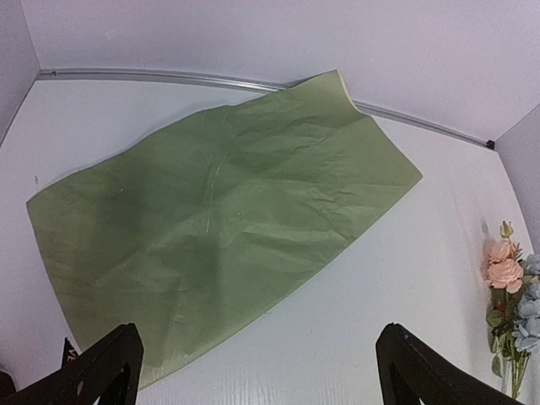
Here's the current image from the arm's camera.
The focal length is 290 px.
Q1. How far forward until the jaws are level with the sage green paper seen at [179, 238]? Answer in a sentence.
A1. Moving straight along its axis, the tool tip reaches the level of the sage green paper after 20.6 centimetres.

Q2. If you want to line up with the sage green paper, is it a left or a right move? Answer in a sentence.
A2. To reach the sage green paper, the hand has to go left.

